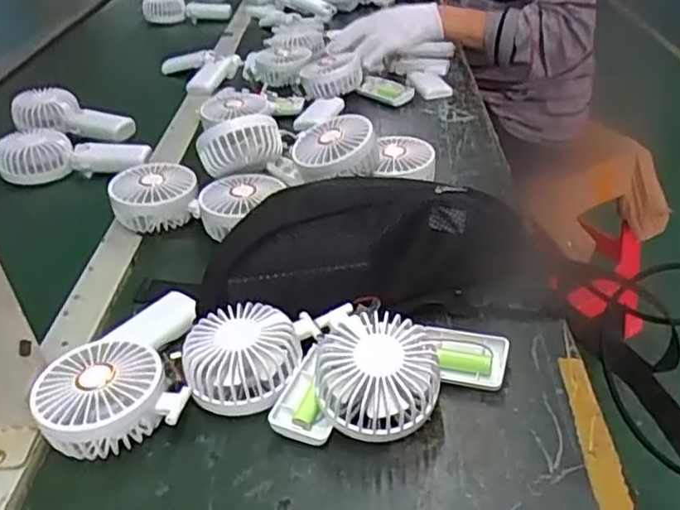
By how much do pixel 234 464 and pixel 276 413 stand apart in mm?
43

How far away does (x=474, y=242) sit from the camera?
0.548 metres

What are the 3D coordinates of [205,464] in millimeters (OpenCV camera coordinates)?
(-92, 144, 459)

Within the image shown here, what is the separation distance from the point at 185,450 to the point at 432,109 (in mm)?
589

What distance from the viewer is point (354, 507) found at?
16.41 inches

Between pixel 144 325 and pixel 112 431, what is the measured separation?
0.140 meters

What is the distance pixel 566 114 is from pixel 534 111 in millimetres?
81

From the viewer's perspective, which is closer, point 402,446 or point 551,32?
point 402,446

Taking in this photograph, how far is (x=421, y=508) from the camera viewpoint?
1.342ft

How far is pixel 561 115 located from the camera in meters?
1.158

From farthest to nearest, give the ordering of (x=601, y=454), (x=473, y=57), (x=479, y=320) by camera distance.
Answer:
(x=473, y=57) > (x=479, y=320) > (x=601, y=454)

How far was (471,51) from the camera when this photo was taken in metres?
1.074

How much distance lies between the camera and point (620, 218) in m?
1.263

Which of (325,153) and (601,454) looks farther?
(325,153)

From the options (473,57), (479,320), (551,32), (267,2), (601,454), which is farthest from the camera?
(267,2)

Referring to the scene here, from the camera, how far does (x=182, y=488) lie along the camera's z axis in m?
0.446

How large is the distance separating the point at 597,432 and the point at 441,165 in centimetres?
41.4

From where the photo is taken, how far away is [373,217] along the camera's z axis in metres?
0.548

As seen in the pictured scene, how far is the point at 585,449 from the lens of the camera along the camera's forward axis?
0.427 m

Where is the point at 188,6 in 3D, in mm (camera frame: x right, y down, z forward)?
(-313, -517, 1391)

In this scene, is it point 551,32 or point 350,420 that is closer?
point 350,420

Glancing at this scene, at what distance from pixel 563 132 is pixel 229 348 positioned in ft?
2.964

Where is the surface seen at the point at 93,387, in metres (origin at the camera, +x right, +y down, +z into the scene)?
(-0.172, 0.092, 0.473)
